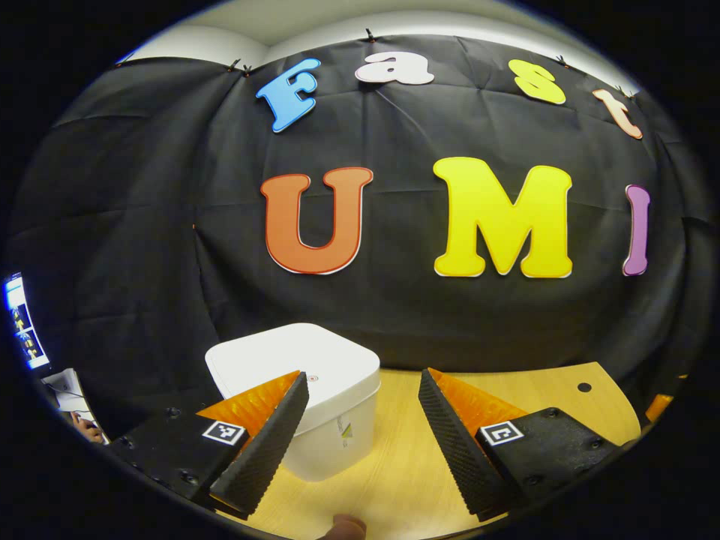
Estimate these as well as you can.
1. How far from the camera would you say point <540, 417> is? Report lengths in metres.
0.06 m.
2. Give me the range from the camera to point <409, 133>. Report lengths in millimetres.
462 mm.
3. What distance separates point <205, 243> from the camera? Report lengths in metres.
0.65 m.
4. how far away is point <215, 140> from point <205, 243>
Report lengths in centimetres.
41 cm.
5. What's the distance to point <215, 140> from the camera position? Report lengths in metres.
0.60 m.
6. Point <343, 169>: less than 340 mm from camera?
Nope.
